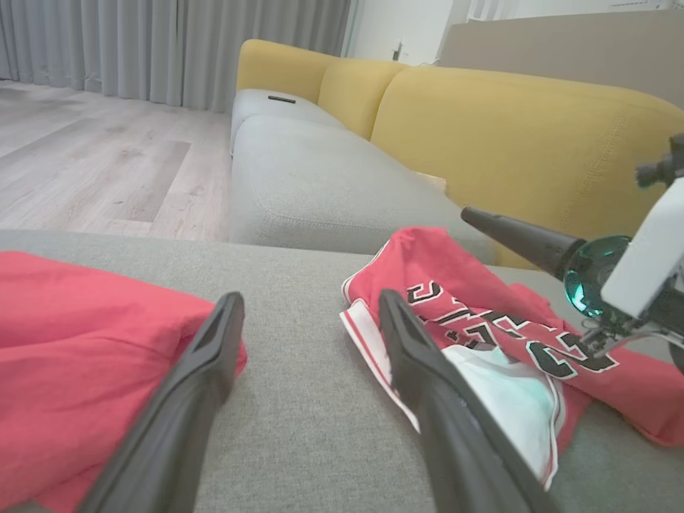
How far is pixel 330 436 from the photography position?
21.4cm

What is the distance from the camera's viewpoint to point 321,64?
2579 mm

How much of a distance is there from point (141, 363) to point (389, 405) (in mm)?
167

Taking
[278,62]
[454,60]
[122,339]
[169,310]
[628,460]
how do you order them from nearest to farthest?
[122,339] → [169,310] → [628,460] → [454,60] → [278,62]

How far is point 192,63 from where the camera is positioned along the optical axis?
3.10 meters

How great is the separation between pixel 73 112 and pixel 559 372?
3001 millimetres

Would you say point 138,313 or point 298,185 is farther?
point 298,185

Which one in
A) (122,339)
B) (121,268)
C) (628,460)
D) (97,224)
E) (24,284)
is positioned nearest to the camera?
(122,339)

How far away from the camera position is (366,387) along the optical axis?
0.25 meters

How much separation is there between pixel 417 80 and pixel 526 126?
25.58 inches

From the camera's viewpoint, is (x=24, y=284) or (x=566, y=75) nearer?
(x=24, y=284)

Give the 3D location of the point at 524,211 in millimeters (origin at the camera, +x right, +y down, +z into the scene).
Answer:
(396, -96, 797)

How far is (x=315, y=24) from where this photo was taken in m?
3.24

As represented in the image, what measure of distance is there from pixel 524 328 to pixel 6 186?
5.344 feet

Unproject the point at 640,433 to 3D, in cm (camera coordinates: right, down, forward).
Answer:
(24.2, 14.4, 28.6)

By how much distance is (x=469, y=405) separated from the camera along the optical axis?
2.66 inches

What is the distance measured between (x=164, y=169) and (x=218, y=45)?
6.886ft

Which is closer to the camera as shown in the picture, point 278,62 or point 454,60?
point 454,60

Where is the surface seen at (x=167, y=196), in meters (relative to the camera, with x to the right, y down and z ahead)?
(-0.716, -0.248, 1.372)

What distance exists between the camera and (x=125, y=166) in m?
1.57

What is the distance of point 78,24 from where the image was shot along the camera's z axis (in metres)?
2.71

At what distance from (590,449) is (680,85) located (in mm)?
966

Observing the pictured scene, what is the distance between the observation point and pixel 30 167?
4.305ft
